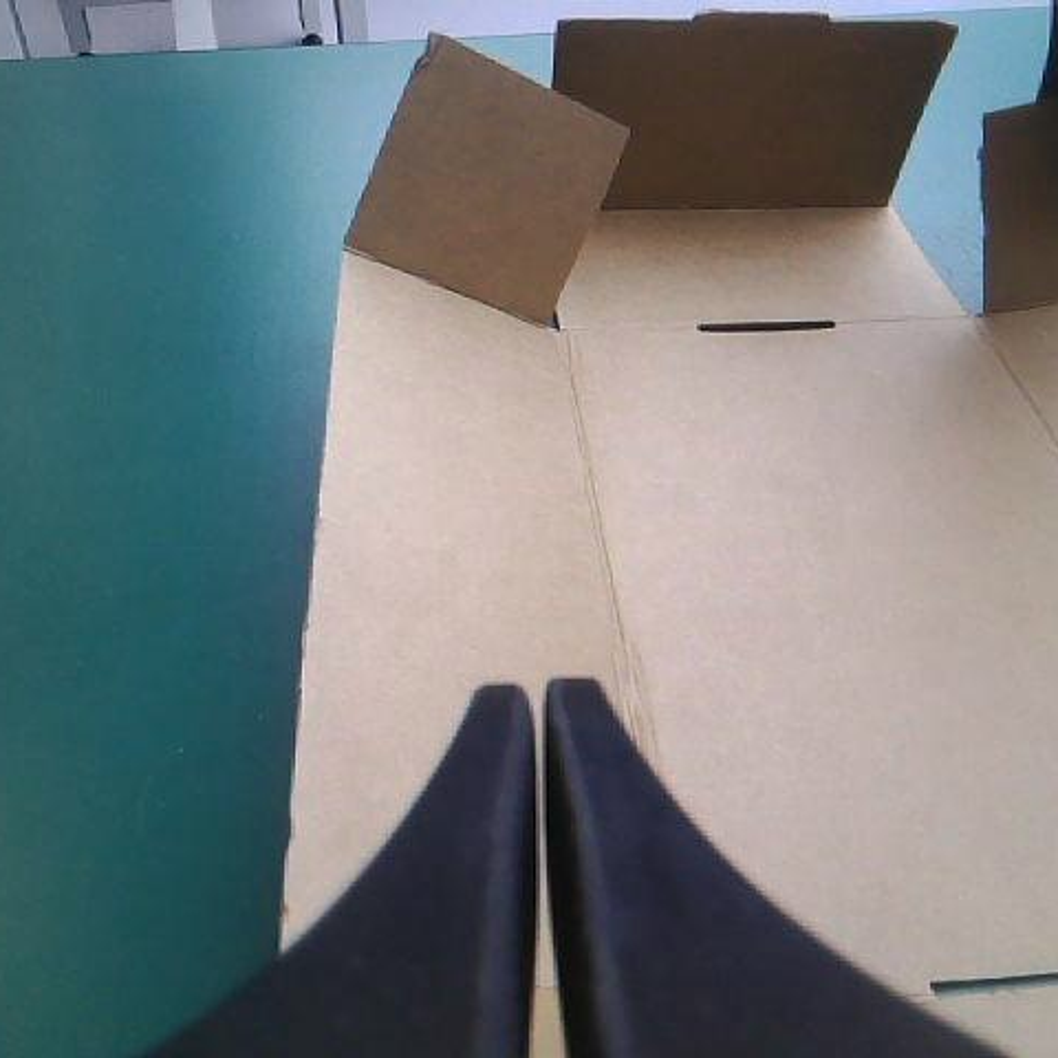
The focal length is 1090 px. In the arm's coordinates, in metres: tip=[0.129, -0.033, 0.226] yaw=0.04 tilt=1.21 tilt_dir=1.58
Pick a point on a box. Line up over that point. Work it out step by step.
Box: pixel (884, 556)
Going straight down, the gripper lands: below the image
Error right in the image: about 0.136 m
Error up in the image: about 0.191 m
Image right, in the arm's axes = (cos(yaw), sin(yaw)) = (cos(0.04), sin(0.04)) = (0.999, 0.040)
Image up, in the arm's axes = (-sin(yaw), cos(yaw)) = (-0.040, 0.999)
Move = error right * image right + error up * image up = 0.136 * (0.999, 0.040) + 0.191 * (-0.040, 0.999) = (0.128, 0.196) m
Target = tip + move = (0.129, -0.033) + (0.128, 0.196) = (0.257, 0.163) m
Length of the move = sqrt(0.128^2 + 0.196^2) = 0.234 m
Lined up before the move (within 0.02 m)? 0.234 >= 0.02, so no
